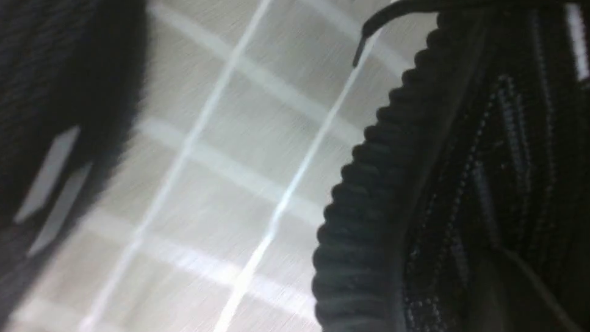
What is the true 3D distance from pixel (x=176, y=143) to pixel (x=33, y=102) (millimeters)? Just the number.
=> 48
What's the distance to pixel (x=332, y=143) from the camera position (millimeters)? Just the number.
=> 230
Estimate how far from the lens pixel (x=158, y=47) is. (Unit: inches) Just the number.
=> 7.6
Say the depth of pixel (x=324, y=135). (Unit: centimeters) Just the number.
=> 22.8
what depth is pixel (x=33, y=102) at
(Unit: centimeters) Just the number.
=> 18.0
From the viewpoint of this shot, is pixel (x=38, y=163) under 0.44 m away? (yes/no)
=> yes
